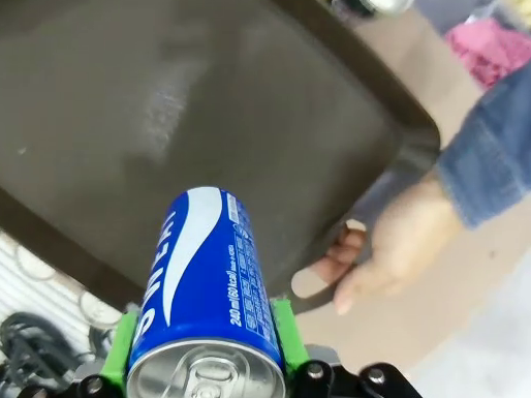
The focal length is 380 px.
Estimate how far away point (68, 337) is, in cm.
71.8
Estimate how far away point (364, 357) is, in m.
0.580
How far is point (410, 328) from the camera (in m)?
0.564
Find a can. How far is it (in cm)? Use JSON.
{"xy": [207, 361], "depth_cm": 10.4}
